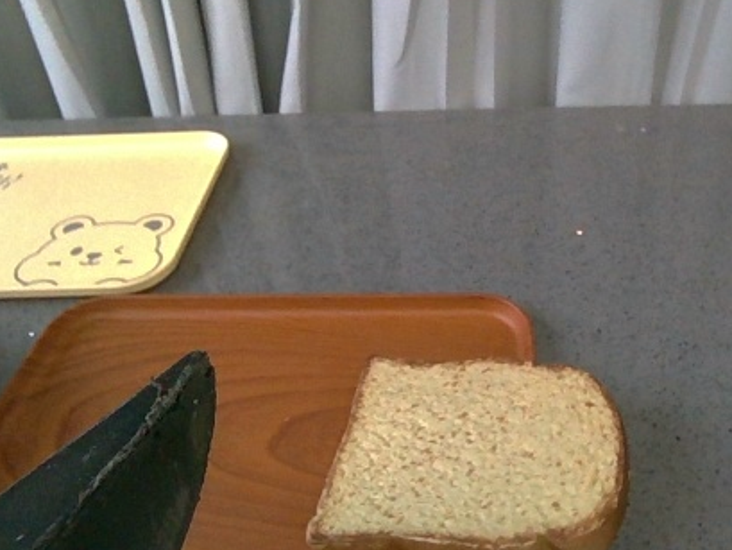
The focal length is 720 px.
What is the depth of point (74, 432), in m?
0.389
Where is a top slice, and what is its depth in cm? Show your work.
Location: (473, 464)
Edge pixels: (333, 462), (624, 467)
Apparent size = √((624 − 333)² + (467 − 462)²) = 291 px
True size ≈ 14.1 cm
Distance from the camera = focal length × true size ÷ apparent size = 720 × 14.1 ÷ 291 = 34.9 cm
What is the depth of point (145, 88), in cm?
70.7
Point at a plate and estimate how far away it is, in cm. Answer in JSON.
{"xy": [290, 353], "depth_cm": 43.7}
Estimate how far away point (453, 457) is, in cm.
34.7
